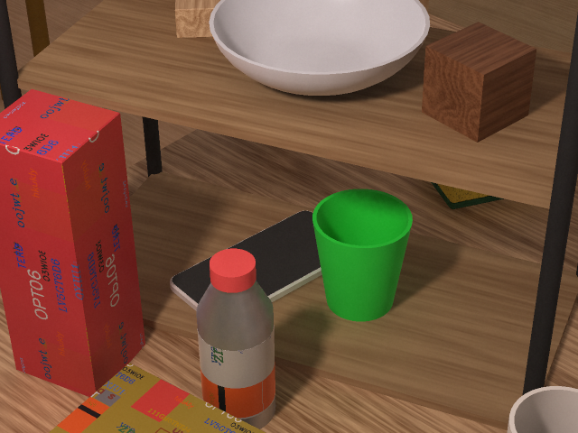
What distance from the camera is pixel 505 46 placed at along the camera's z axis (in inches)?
30.50

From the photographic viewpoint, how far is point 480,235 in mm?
1026

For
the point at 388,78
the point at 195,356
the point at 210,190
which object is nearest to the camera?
the point at 388,78

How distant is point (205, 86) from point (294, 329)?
8.10 inches

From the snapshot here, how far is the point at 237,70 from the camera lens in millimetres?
853

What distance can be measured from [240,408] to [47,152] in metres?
0.22

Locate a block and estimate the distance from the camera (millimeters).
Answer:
(478,80), 752 millimeters

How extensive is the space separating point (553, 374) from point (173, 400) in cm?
28.0

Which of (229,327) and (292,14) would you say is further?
(292,14)

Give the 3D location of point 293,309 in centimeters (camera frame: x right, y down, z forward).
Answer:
(0.3, 7.2, 94.1)

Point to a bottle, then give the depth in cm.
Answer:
(237, 340), 79.4 cm

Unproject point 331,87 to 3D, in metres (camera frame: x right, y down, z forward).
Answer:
(0.028, -0.084, 0.784)

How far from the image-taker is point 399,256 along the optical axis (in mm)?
898

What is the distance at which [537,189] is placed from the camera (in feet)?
2.40

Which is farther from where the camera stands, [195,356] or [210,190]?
[210,190]

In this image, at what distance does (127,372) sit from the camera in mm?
850

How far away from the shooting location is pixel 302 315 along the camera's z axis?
93.6 cm

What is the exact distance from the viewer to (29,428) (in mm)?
853

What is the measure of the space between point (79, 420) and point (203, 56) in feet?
0.89
